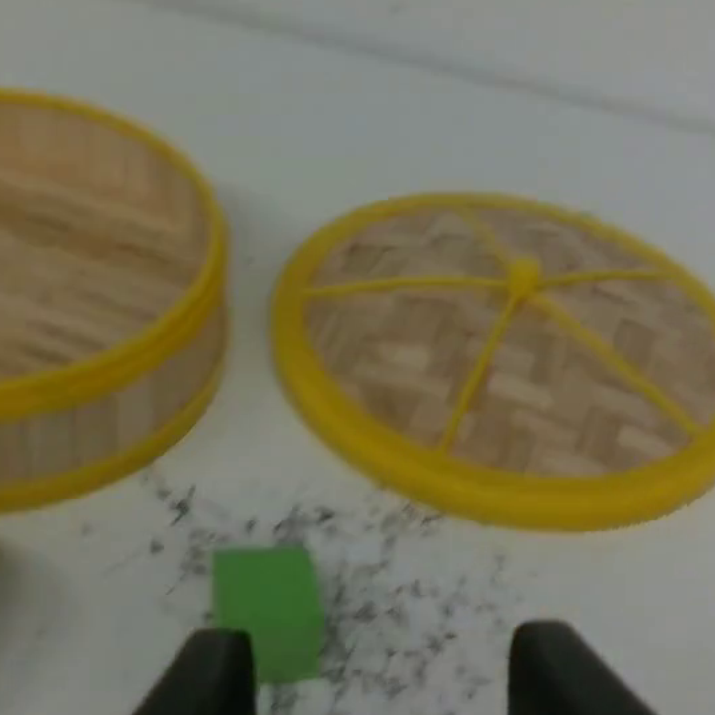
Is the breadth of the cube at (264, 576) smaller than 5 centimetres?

Yes.

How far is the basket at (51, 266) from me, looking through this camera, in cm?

54.0 centimetres.

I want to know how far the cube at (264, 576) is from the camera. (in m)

0.411 metres.

